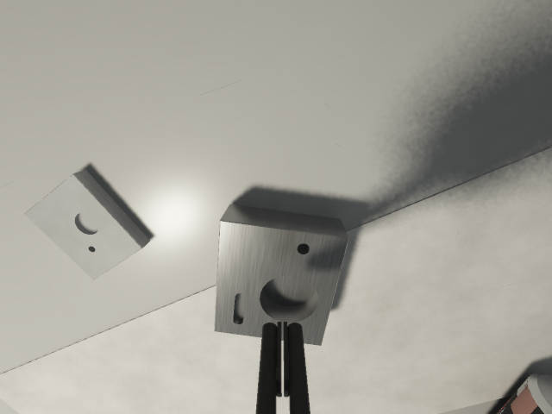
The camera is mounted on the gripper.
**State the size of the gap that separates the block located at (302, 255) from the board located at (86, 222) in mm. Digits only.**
58

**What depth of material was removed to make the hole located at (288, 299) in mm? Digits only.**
15

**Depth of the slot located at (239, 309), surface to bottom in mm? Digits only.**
5

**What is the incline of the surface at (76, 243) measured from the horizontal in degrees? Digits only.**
0

